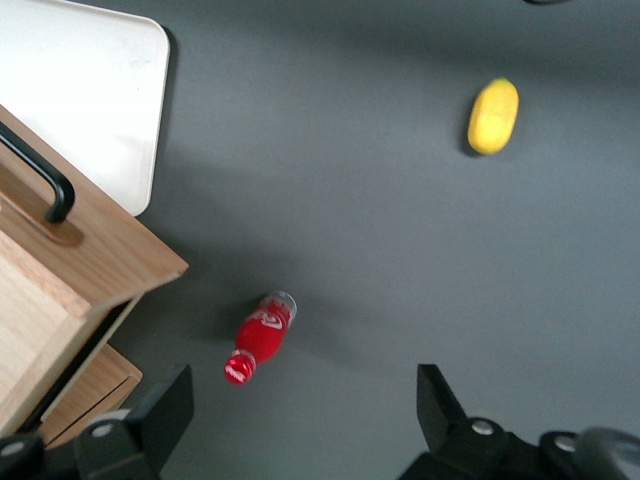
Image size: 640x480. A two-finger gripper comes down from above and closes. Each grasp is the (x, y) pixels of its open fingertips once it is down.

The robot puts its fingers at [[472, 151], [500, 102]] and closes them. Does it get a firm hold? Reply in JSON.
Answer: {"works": false, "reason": "finger_hits_object"}

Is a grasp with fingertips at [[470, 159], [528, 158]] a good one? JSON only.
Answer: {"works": false, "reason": "slips"}

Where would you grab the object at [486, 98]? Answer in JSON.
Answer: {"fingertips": [[459, 120], [518, 118]]}

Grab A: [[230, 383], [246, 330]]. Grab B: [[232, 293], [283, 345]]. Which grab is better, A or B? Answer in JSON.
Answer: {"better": "A", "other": "misses"}

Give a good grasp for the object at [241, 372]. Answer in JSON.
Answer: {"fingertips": [[233, 338], [259, 376]]}

